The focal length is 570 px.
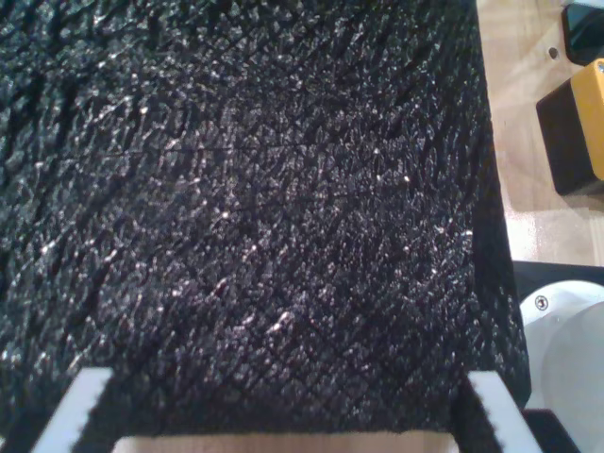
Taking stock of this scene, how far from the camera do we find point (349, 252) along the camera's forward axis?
0.228 m

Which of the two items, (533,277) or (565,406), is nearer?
(565,406)

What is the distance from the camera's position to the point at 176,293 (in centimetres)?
20.5

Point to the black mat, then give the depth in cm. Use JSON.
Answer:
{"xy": [245, 208], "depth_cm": 22.2}

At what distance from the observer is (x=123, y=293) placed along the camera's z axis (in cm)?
20.0

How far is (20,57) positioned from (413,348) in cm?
18.6

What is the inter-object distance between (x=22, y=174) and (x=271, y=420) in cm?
12.3

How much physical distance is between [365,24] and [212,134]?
0.096 m

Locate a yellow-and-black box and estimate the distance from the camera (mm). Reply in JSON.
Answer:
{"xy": [578, 132], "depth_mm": 353}

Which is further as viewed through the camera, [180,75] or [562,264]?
[562,264]

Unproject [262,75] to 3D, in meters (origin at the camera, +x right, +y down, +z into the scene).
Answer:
(-0.017, -0.065, 0.243)

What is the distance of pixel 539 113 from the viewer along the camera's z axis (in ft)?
1.252

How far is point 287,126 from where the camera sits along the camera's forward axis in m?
0.239

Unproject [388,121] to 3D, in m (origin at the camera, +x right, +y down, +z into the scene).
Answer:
(0.038, -0.048, 0.254)

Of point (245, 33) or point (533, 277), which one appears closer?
point (245, 33)

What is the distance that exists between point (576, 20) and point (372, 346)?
0.311 metres

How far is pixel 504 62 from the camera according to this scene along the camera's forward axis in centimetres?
38.6

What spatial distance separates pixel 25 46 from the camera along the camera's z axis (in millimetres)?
219

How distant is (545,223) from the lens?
367 millimetres
